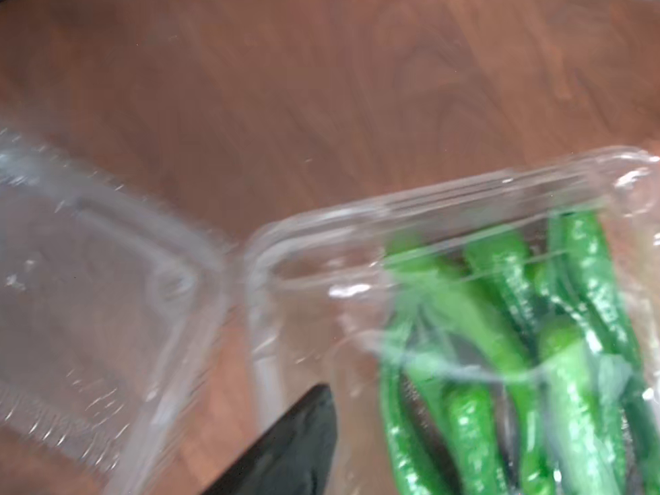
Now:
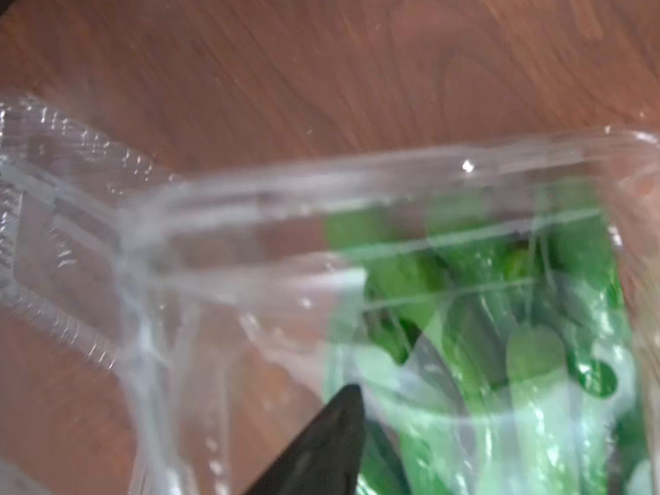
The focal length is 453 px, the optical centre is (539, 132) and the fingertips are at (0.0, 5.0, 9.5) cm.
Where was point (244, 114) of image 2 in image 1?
[240, 142]
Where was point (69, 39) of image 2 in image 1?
[42, 57]
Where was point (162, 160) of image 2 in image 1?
[136, 180]
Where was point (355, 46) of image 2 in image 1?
[364, 90]
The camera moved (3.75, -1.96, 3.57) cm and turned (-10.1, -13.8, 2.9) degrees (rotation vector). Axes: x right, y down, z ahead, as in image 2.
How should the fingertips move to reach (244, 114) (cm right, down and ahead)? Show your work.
Match in image 1: (240, 142)
Lens distortion: small
Corrected for the turn = (240, 142) rotated by (10.1, 13.8, -2.9) degrees = (375, 76)
Shift in x = 375 - 244 = 131 px
Pixels from centre = 375 - 539 = -164 px
Depth = (focal length * move right - pixels from centre * move ahead) / shift = (453 * 3.75 - (-164) * 3.57) / 131 = (1698.75 - (-585.48)) / 131 = 2284.23 / 131 = 17.4 cm
Right of the camera = (x - centre x) * depth / focal length = (244 - 539) * 17.4 / 453 = -11.3 cm
Down from the camera = (y - centre y) * depth / focal length = (114 - 132) * 17.4 / 453 = -0.7 cm
Offset = (right, down, depth) - fingertips = (-11.3, -0.7, 17.4) - (0.0, 5.0, 9.5) = (-11.3, -5.7, 7.9) cm
Between the fingers? no
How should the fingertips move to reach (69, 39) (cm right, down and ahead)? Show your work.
Match in image 1: (42, 57)
Lens distortion: small
Corrected for the turn = (42, 57) rotated by (10.1, 13.8, -2.9) degrees = (219, 14)
Shift in x = 219 - 69 = 150 px
Pixels from centre = 219 - 539 = -320 px
Depth = (focal length * move right - pixels from centre * move ahead) / shift = (453 * 3.75 - (-320) * 3.57) / 150 = (1698.75 - (-1142.4)) / 150 = 2841.15 / 150 = 18.9 cm
Right of the camera ≈ -19.7 cm
Down from the camera ≈ -3.7 cm
Offset = (right, down, depth) - fingertips = (-19.7, -3.7, 18.9) - (0.0, 5.0, 9.5) = (-19.7, -8.7, 9.4) cm
Between the fingers? no
